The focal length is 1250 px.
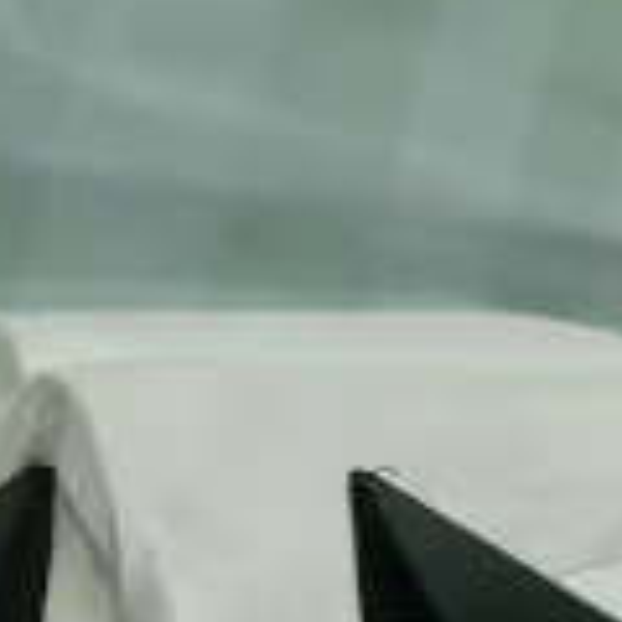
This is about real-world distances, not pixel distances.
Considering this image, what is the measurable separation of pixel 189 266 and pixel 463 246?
7.7 cm

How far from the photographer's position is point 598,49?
0.969 feet

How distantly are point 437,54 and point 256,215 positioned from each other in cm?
5.6

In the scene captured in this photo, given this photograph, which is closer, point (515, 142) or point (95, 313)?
point (95, 313)

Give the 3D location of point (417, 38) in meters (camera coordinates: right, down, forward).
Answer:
(0.021, -0.054, 0.251)

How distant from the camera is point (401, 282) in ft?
0.859

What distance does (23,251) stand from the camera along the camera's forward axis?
196 millimetres

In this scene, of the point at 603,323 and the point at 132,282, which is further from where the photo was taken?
the point at 603,323

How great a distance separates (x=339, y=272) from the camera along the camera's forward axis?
0.248 meters

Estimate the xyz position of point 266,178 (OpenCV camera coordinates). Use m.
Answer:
(-0.008, -0.024, 0.230)

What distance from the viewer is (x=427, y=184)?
262mm

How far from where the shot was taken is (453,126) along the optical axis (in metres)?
0.264

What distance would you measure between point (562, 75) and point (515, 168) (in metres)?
0.025

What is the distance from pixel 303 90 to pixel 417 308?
61 millimetres

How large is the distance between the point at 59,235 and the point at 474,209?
10.7cm

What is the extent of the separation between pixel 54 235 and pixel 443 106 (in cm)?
9.7

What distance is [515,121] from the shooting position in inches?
10.97

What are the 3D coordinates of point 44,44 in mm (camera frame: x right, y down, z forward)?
(-41, -42, 191)

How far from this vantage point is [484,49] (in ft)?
0.873

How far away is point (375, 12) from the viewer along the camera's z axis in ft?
0.792
